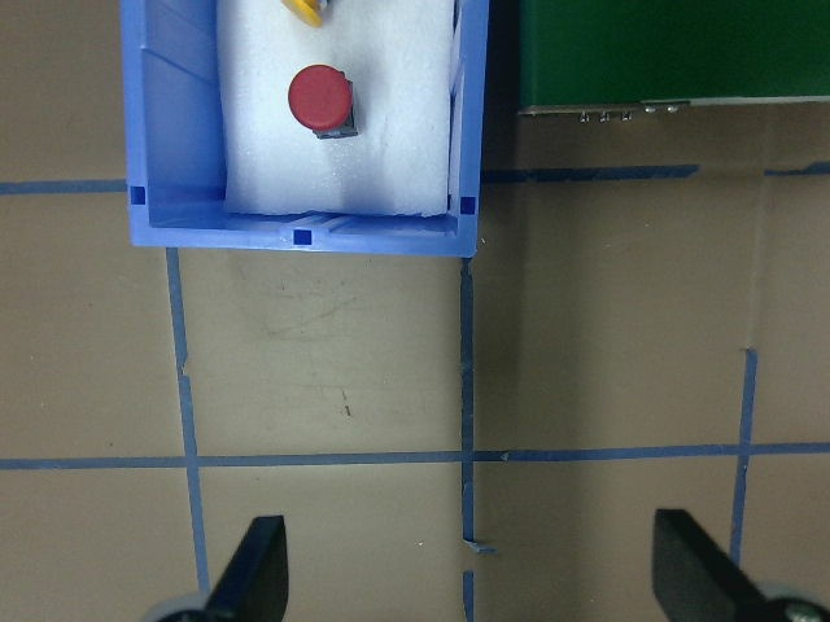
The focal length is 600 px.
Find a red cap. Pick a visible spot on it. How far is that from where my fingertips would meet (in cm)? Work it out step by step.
Where the fingertips would meet: at (465, 528), depth ≈ 16.0 cm
Red cap: at (320, 90), depth ≈ 35.9 cm
Forward = object depth - fingertip depth = 35.9 - 16.0 = 19.9 cm
Right of the fingertips ≈ -7.1 cm
Down from the fingertips ≈ -19.1 cm
Total distance = √(forward² + right² + down²) = √(19.9² + (-7.1)² + (-19.1)²) = 28.5 cm
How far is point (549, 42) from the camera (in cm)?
38.9
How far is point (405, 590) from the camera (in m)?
0.55
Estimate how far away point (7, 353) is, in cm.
50.8
